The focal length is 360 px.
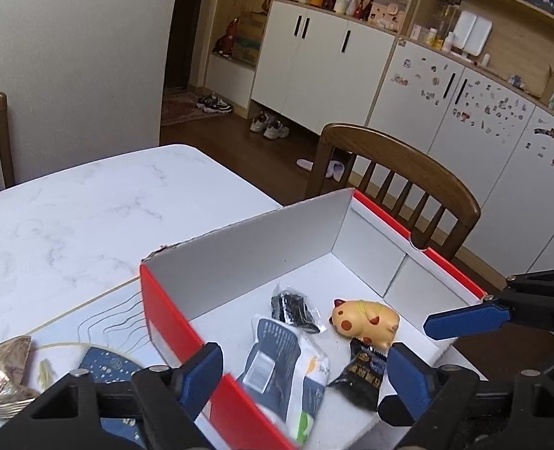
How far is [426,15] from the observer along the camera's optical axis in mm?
1725

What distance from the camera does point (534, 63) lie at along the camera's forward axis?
147.9 centimetres

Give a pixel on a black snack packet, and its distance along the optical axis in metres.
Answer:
(360, 379), 0.318 metres

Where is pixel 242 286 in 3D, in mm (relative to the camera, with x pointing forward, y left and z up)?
(406, 40, -68)

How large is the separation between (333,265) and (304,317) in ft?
0.417

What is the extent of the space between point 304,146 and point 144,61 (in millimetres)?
1599

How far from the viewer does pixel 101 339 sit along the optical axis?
33.1cm

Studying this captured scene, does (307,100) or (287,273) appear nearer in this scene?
(287,273)

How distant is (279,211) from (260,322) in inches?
4.56

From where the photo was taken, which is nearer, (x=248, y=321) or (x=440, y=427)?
(x=440, y=427)

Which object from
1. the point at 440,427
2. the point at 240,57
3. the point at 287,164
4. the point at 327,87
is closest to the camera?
the point at 440,427

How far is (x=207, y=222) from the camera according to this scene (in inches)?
20.27

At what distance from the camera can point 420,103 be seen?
1.777 meters

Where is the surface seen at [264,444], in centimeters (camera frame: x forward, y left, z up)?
(20.8, 1.1, -14.3)

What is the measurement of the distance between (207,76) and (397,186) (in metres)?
1.944

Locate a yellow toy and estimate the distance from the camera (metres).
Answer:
(365, 320), 0.370 metres

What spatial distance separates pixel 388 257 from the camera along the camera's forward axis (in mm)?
430

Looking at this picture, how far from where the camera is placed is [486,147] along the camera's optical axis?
5.222 feet

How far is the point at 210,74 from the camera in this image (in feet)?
9.640
